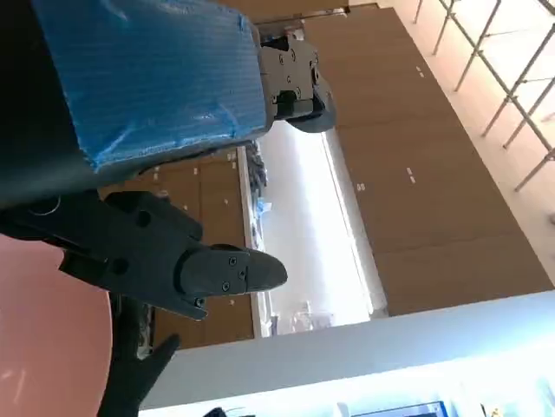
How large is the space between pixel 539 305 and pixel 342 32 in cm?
239.2

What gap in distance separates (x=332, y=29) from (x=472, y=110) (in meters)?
1.267

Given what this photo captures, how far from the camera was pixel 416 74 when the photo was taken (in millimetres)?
2392

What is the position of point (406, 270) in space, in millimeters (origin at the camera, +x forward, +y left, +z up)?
(1732, -663, -306)

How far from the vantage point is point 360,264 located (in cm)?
186.5

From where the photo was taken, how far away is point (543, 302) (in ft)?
3.338

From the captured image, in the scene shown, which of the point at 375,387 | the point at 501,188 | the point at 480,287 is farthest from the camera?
the point at 501,188

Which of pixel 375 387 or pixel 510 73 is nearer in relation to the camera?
pixel 375 387

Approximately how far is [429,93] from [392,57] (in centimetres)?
42.8

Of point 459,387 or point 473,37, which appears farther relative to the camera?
point 473,37

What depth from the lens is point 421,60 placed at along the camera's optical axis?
2454mm

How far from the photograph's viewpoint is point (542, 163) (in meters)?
2.272

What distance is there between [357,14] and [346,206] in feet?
5.787

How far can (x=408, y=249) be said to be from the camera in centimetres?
178.5

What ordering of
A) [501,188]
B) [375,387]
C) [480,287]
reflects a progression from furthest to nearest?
[501,188]
[480,287]
[375,387]

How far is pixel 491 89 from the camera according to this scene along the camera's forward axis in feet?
8.682

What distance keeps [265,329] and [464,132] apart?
5.558 feet

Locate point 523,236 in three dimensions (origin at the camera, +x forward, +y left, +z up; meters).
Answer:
(1.758, -1.289, -0.136)

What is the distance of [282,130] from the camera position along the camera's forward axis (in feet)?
8.761

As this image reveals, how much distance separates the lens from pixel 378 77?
240.6cm

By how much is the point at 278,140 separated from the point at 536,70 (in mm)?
1909

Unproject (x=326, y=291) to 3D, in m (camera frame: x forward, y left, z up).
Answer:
(1.986, -0.292, -0.471)
